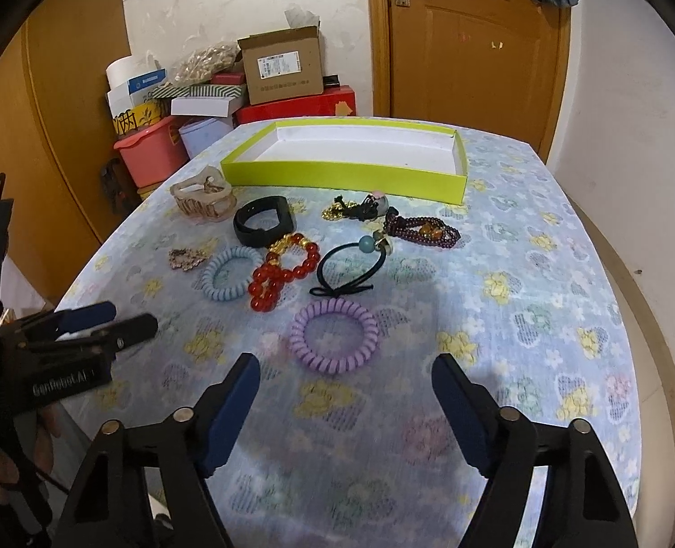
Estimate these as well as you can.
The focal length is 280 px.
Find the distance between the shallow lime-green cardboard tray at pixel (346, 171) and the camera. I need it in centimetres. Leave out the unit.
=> 26.5
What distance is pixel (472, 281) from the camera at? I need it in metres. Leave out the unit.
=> 0.188
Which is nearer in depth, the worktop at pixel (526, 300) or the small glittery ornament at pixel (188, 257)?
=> worktop
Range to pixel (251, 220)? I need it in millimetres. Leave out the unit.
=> 260
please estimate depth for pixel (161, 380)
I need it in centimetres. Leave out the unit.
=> 15.1
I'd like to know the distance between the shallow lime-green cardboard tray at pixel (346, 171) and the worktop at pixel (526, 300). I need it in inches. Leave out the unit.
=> 7.9
